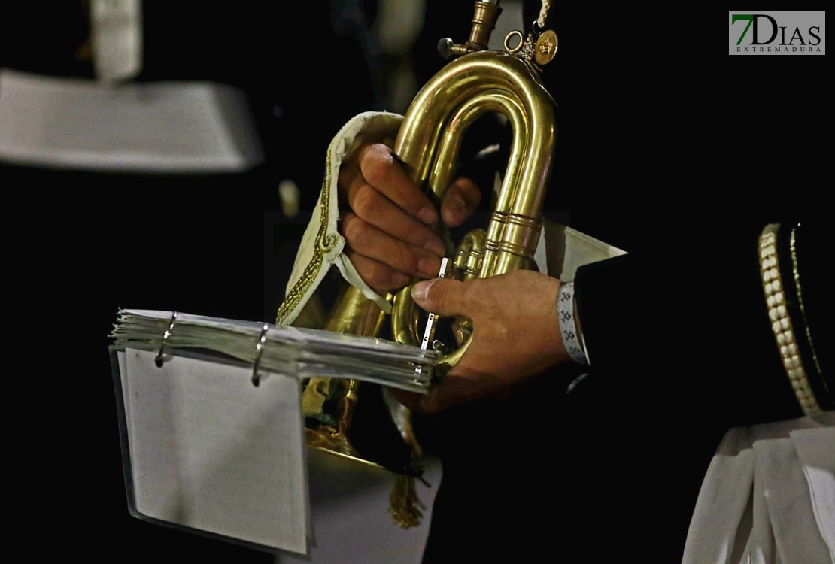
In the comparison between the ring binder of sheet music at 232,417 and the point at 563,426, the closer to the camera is the ring binder of sheet music at 232,417.
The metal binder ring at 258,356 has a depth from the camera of 831 mm.
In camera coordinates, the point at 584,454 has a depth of 1058 mm.
